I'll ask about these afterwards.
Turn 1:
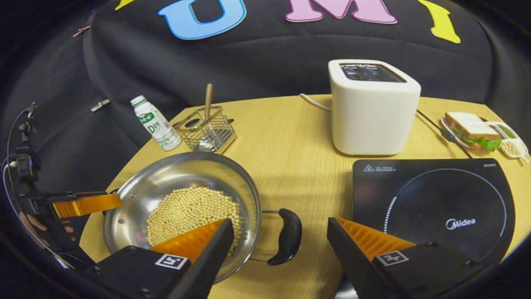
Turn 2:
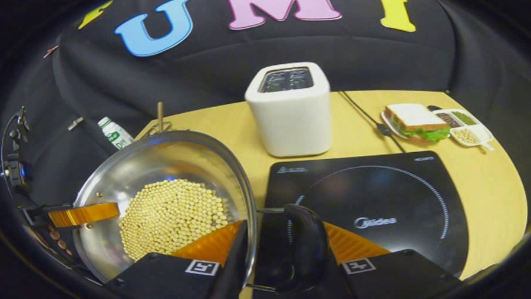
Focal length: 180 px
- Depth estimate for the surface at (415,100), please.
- 0.390 m
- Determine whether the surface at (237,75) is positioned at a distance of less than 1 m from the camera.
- yes
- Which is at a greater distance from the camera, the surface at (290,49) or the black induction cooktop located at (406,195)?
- the surface at (290,49)
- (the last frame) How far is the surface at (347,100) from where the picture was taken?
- 0.434 m
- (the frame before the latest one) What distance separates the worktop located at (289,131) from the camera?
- 0.448 m
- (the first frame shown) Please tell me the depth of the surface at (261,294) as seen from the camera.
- 0.160 m
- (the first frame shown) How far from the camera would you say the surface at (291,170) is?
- 0.342 m
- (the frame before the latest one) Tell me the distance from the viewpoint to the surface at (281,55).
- 0.587 m
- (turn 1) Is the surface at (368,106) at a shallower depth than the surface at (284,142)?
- yes
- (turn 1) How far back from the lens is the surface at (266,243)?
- 0.232 m
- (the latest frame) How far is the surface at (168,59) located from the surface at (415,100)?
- 0.881 m
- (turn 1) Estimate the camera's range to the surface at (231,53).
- 0.615 m
